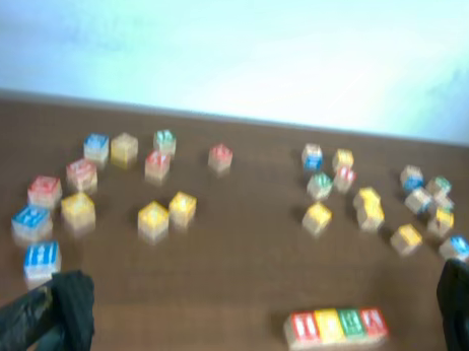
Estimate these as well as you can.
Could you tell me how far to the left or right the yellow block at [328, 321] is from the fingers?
0.09 m right

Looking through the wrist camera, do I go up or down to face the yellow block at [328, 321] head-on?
down

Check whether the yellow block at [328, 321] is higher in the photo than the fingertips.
no

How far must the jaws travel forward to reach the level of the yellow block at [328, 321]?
roughly 0.21 m

